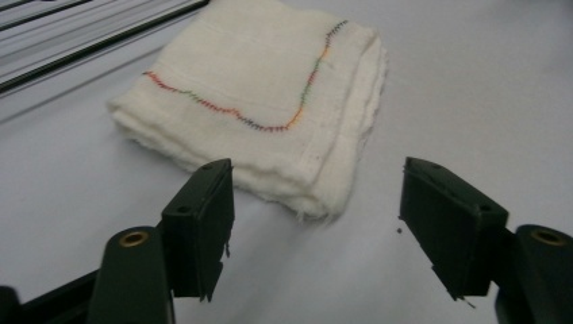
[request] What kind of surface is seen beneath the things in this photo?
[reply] A plain, pale white or grey surface
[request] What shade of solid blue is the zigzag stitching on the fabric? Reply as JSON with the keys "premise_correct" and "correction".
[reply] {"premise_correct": false, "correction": "The zigzag stitching is not solid blue; it is multicoloured, including red, orange and green."}
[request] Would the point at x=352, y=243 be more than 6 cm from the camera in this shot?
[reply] yes
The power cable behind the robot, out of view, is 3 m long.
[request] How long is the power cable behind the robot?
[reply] 3 m
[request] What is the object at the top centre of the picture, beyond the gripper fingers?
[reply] It is a folded white cloth.
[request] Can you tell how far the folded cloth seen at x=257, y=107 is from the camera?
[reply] 17 cm
